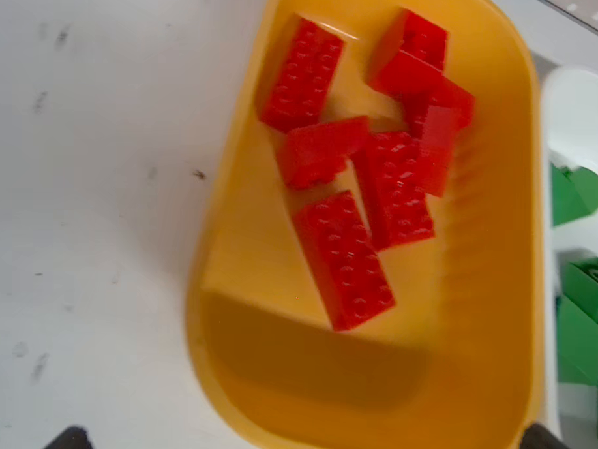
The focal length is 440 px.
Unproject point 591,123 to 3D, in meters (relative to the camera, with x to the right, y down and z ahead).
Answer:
(0.211, -0.069, 0.311)

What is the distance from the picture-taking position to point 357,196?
26.4 centimetres

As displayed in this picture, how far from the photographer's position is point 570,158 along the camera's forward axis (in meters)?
0.339

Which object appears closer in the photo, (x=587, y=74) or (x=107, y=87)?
(x=107, y=87)

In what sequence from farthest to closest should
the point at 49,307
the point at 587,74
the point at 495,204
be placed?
the point at 587,74 > the point at 495,204 > the point at 49,307

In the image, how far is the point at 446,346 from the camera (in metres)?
0.253

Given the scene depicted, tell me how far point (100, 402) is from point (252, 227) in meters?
0.103

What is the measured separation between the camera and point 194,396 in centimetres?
21.3

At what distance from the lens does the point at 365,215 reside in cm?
26.3

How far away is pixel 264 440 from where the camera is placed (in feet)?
0.512

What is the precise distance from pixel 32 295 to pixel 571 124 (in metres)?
0.352

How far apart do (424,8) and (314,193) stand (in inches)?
4.99

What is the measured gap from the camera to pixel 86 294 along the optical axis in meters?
0.206

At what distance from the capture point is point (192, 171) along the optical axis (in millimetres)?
236

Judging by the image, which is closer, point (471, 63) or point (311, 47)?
point (311, 47)

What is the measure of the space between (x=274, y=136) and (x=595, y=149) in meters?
0.253

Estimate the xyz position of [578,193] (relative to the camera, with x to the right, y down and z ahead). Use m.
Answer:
(0.185, -0.020, 0.289)

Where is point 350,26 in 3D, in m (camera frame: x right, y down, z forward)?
(0.034, -0.122, 0.281)

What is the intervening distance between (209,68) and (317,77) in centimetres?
6.4

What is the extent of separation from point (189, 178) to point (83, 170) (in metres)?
0.051

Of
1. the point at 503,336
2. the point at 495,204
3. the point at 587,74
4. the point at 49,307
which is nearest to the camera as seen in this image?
the point at 49,307

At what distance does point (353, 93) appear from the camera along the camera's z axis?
0.922ft

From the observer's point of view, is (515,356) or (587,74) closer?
(515,356)
